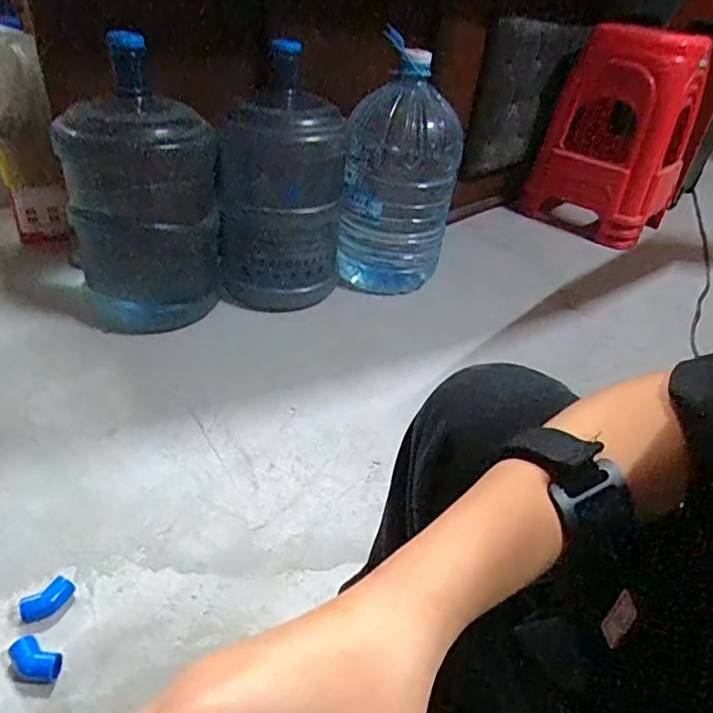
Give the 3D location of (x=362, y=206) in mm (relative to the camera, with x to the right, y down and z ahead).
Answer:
(12, -291, 1105)

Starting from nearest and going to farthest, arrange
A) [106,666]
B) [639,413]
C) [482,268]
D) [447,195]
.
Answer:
1. [639,413]
2. [106,666]
3. [447,195]
4. [482,268]

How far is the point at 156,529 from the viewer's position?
732mm

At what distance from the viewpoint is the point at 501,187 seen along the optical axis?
1.510 metres

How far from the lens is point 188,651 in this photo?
0.617 m

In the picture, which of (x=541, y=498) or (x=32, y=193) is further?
(x=32, y=193)

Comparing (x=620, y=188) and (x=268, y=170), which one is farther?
(x=620, y=188)

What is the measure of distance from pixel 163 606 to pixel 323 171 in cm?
75.1

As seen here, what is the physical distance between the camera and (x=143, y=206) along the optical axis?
3.177 feet

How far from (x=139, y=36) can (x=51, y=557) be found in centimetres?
71.4

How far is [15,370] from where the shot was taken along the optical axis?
2.967ft

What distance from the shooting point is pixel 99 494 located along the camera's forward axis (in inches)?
30.06

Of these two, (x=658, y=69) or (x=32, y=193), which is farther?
(x=32, y=193)

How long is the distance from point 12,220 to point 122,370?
20.74 inches

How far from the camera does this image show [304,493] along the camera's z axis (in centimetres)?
80.4

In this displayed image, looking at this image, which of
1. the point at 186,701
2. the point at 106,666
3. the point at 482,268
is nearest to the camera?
the point at 186,701

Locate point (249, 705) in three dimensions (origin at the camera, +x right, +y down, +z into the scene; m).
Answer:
(-0.029, 0.093, 0.152)

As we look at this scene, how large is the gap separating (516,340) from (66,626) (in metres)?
0.955

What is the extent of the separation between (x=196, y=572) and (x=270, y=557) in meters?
0.090

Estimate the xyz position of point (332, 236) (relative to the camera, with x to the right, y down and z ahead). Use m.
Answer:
(-0.049, -0.241, 1.141)

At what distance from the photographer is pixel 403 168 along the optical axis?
3.461 ft

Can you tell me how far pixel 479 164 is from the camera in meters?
1.431

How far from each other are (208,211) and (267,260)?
0.152 meters
